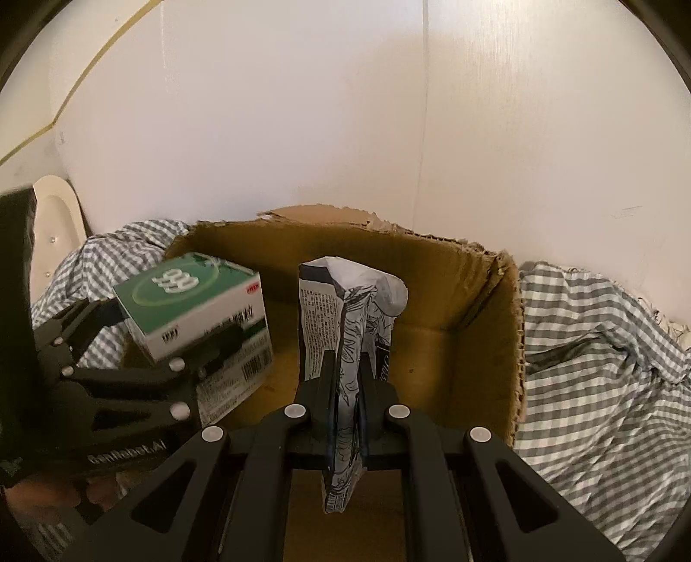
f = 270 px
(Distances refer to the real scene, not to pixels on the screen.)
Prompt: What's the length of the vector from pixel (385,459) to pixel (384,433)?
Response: 0.8 cm

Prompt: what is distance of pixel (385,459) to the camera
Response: 6.0 cm

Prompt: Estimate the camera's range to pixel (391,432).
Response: 6.6 cm

